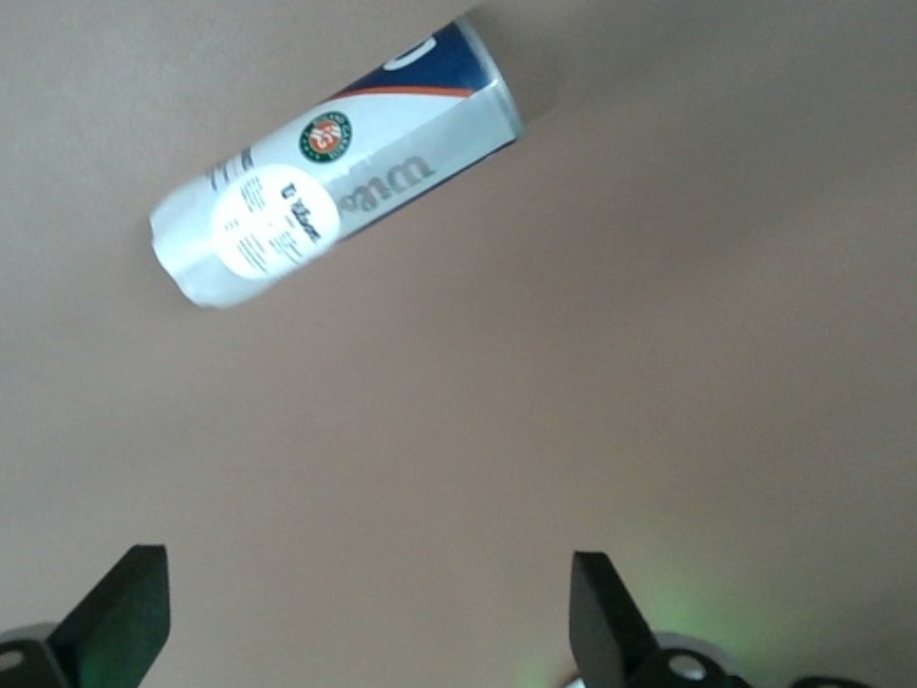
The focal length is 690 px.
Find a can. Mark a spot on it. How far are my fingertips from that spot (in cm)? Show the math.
Where the fingertips would meet: pixel (371, 590), depth ≈ 16.4 cm
Can: pixel (434, 112), depth ≈ 35.3 cm
Forward = object depth - fingertip depth = 35.3 - 16.4 = 18.9 cm
Right of the fingertips ≈ 2.1 cm
Down from the fingertips ≈ -17.6 cm
Straight-line distance = √(forward² + right² + down²) = √(18.9² + 2.1² + (-17.6)²) = 25.9 cm
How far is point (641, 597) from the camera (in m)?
0.622
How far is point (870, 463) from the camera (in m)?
0.573
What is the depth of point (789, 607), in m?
0.644
